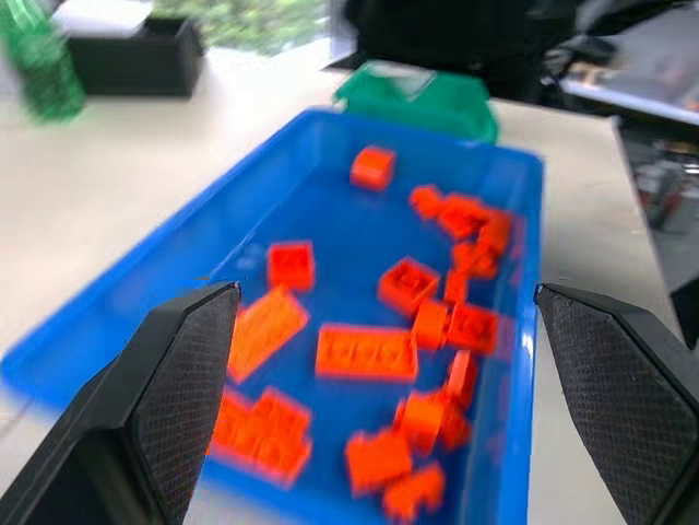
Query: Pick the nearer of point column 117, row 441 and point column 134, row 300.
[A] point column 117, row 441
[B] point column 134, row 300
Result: A
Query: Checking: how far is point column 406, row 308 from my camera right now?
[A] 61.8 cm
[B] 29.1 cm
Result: B
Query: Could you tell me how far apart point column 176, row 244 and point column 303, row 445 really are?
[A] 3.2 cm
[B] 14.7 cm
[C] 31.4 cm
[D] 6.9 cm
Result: B
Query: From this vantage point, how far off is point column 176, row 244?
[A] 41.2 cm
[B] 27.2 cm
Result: B
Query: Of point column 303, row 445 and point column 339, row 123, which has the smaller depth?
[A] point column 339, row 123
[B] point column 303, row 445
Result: B
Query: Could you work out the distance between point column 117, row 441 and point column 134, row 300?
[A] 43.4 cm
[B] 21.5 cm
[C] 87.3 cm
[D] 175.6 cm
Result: B
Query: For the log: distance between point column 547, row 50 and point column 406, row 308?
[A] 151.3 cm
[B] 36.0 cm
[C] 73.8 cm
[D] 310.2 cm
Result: C
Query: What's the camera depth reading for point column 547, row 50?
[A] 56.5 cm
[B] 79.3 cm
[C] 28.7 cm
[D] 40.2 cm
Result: B
